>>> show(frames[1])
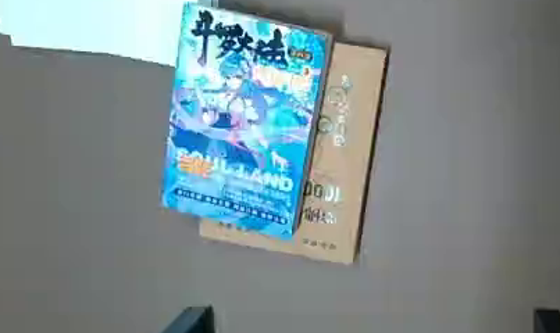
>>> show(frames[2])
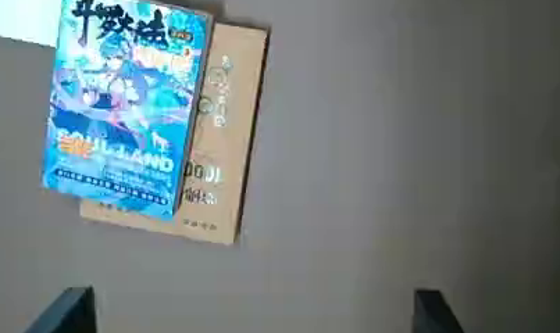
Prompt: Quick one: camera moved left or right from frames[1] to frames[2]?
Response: right

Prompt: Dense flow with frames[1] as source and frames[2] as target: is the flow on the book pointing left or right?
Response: left

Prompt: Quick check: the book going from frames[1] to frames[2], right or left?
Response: left

